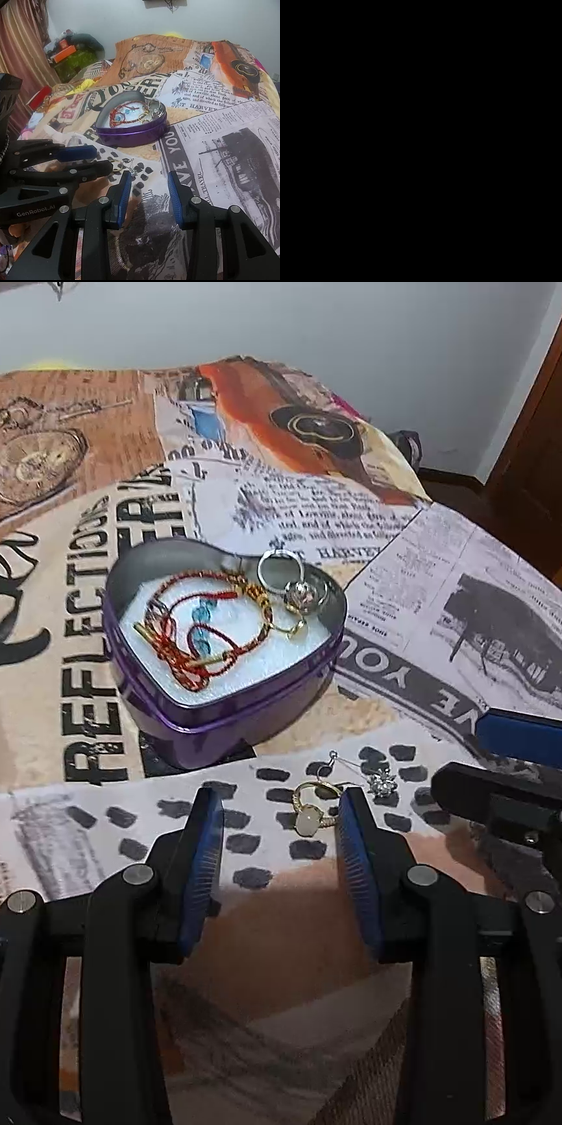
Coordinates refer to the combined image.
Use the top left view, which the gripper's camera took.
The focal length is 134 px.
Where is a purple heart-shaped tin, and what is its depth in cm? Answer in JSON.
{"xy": [130, 135], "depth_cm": 16.9}
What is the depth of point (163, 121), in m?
0.174
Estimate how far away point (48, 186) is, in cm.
8.4
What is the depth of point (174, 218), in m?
0.108
